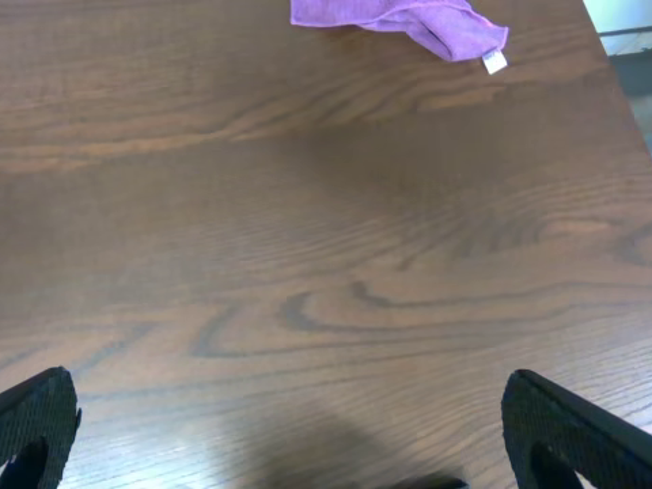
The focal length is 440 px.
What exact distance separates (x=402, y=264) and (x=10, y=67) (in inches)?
18.97

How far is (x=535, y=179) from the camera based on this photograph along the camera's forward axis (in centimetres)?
53.4

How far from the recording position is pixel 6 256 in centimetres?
40.6

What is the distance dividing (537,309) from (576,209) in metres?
0.131

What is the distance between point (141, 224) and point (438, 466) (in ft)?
1.245

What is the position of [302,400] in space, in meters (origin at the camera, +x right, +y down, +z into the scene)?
(-0.024, 0.151, 0.429)

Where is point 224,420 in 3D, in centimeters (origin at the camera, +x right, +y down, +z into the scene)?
(-9.6, 16.7, 41.1)

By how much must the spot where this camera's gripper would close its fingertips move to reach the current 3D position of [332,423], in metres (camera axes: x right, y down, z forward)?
(0.015, 0.139, 0.335)

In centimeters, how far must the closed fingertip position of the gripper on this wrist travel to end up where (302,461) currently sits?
36.4

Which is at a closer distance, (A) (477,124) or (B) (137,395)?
(B) (137,395)

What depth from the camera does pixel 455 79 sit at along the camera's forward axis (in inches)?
21.57

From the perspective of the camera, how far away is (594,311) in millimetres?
508

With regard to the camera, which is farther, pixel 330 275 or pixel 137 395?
pixel 330 275

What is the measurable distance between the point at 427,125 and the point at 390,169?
0.074m

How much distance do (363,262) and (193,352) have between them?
0.196m

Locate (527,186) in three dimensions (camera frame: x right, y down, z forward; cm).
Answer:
(23.1, -6.7, 53.0)

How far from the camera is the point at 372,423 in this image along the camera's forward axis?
1.432 ft

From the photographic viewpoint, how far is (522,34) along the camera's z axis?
1.910 ft

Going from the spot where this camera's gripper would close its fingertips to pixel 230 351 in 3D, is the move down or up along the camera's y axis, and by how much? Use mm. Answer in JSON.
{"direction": "down", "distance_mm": 70}

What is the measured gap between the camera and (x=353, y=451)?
0.427m

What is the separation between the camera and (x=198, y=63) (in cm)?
49.2

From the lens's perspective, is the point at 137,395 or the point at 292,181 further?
the point at 292,181

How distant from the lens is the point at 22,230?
0.414 m

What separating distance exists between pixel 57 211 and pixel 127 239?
3.05 inches

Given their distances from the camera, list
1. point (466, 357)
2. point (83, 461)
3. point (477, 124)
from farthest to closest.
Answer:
point (477, 124), point (466, 357), point (83, 461)

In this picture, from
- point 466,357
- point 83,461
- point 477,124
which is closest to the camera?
point 83,461

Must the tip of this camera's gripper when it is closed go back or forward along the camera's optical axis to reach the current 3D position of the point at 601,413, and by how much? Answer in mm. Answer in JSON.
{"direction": "back", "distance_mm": 18}
